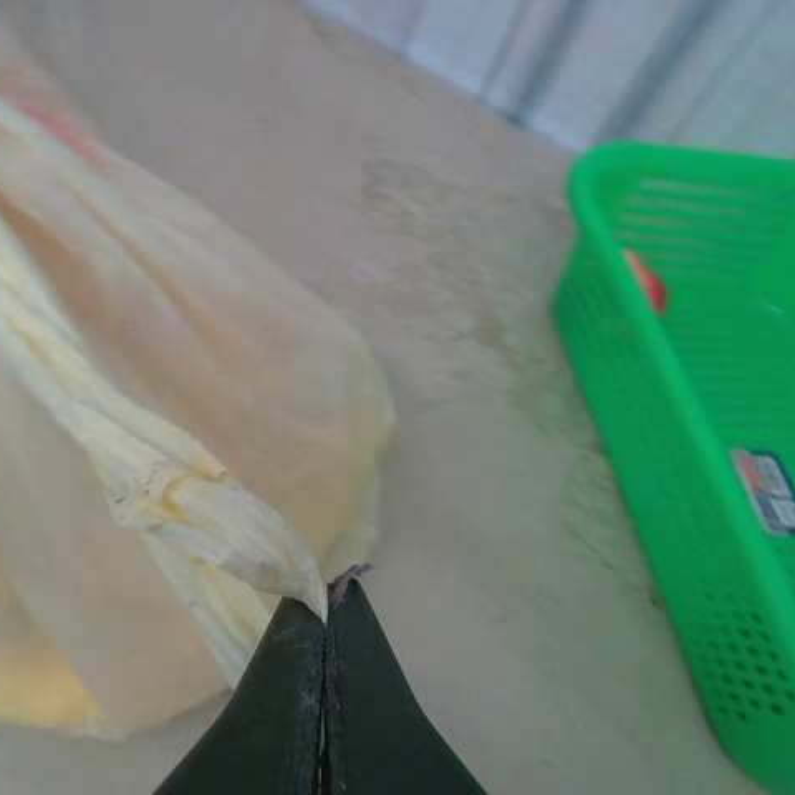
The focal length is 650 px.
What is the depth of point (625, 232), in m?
0.42
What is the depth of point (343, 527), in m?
0.32
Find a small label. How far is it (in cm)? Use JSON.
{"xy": [764, 479], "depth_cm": 38.8}
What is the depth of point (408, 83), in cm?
56.5
